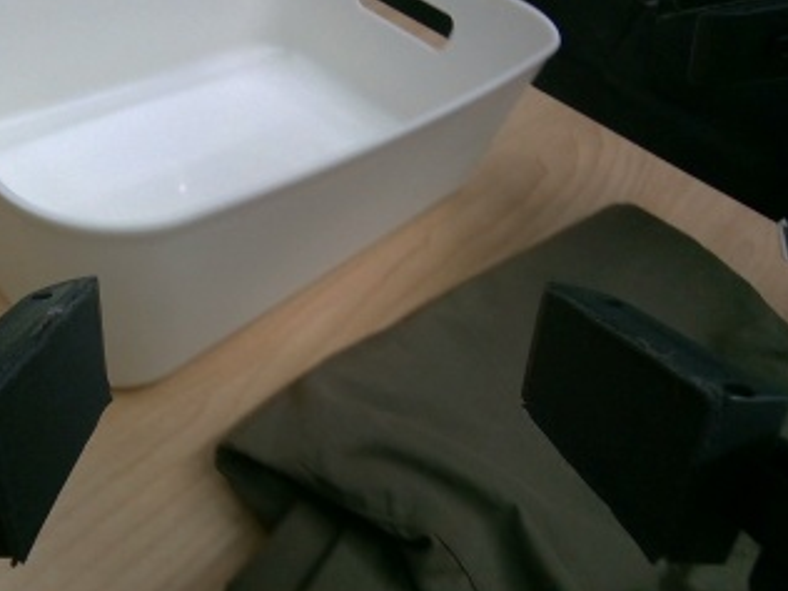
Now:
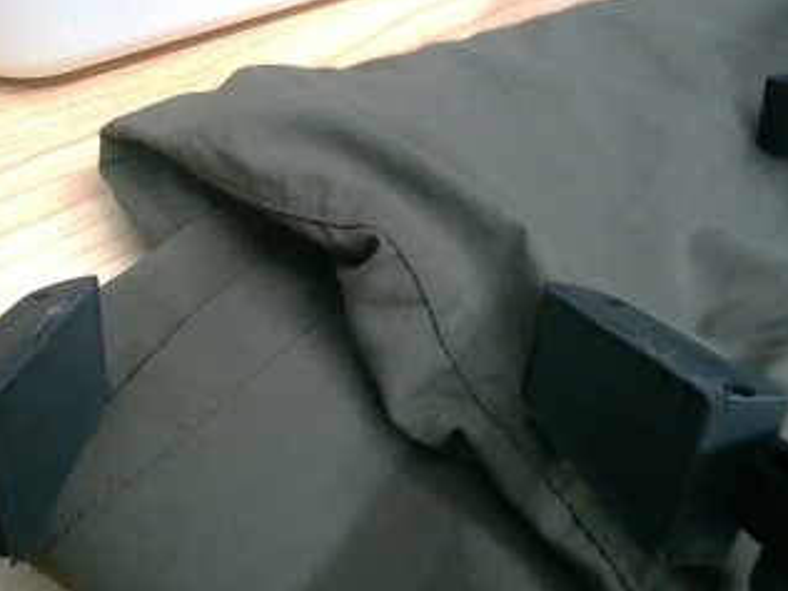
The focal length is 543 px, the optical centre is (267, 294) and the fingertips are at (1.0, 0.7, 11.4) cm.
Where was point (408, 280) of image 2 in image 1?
[451, 559]
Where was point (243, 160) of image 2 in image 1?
[332, 481]
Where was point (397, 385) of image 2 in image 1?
out of view
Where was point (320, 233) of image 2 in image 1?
[390, 528]
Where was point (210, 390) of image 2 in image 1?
out of view
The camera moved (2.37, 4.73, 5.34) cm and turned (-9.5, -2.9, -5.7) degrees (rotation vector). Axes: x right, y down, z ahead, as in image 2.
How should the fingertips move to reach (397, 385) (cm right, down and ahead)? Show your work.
Match in image 1: out of view, so can't triangulate
Depth: about 9.6 cm
Right of the camera = (x - centre x) * depth / focal length = (397 - 267) * 9.6 / 543 = 2.3 cm
Down from the camera = (y - centre y) * depth / focal length = (385 - 294) * 9.6 / 543 = 1.6 cm
Offset = (right, down, depth) - fingertips = (2.3, 1.6, 9.6) - (1.0, 0.7, 11.4) = (1.3, 0.9, -1.8) cm
Is that point where the fingertips would close? yes
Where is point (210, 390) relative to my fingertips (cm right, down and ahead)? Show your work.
Match in image 1: out of view, so can't triangulate
Depth: about 9.7 cm
Right of the camera = (x - centre x) * depth / focal length = (210 - 267) * 9.7 / 543 = -1.0 cm
Down from the camera = (y - centre y) * depth / focal length = (390 - 294) * 9.7 / 543 = 1.7 cm
Offset = (right, down, depth) - fingertips = (-1.0, 1.7, 9.7) - (1.0, 0.7, 11.4) = (-2.0, 1.0, -1.7) cm
Is that point where the fingertips would close? yes
